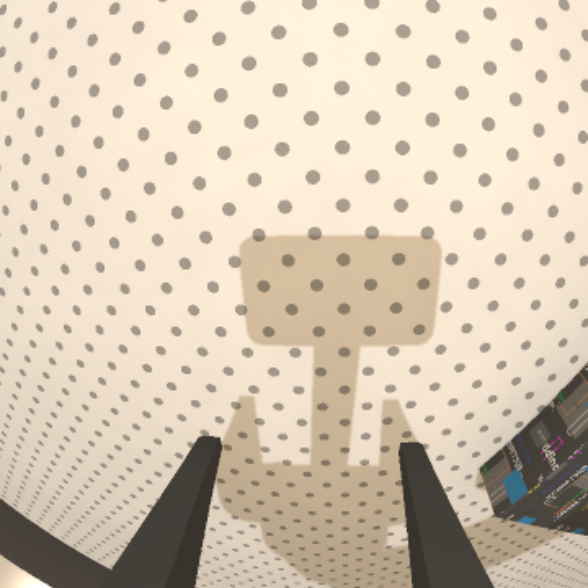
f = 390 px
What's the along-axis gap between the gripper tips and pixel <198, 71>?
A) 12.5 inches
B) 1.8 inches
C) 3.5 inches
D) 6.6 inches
B
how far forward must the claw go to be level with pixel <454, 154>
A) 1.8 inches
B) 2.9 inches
A
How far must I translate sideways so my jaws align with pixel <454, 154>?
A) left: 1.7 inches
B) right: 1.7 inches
B
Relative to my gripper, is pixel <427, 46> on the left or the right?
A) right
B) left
A
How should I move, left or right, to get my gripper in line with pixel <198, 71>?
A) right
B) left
B
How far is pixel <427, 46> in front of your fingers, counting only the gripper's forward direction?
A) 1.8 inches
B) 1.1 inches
A
